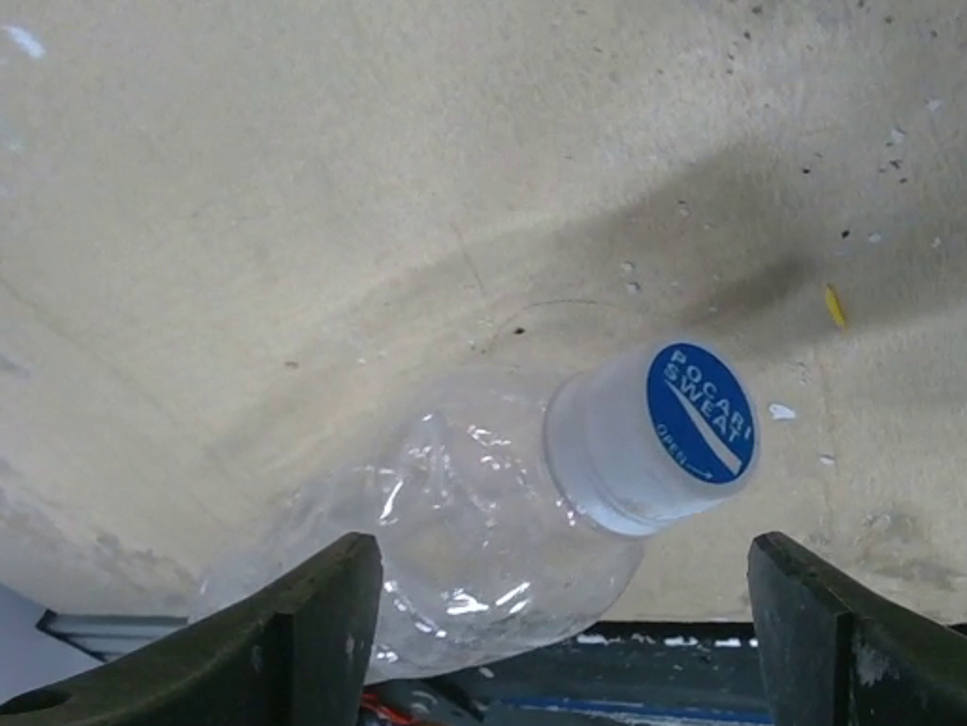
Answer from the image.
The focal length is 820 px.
| white-and-blue cap position in the image | (x=666, y=429) |
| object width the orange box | not found |
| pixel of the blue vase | not in this picture |
